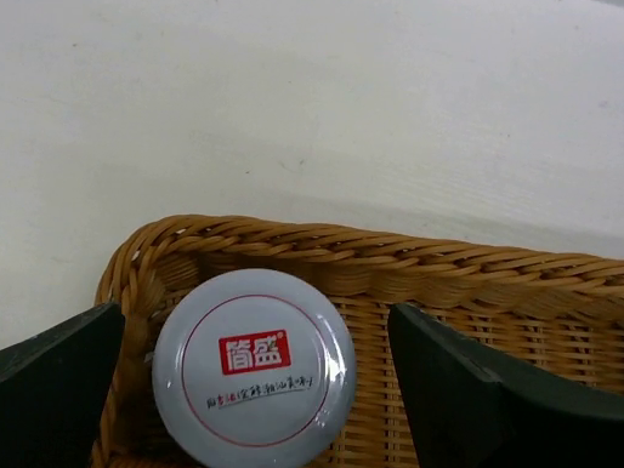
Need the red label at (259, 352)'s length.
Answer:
0.020 m
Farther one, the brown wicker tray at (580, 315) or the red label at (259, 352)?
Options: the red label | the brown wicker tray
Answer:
the brown wicker tray
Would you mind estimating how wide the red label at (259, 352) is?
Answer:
0.010 m
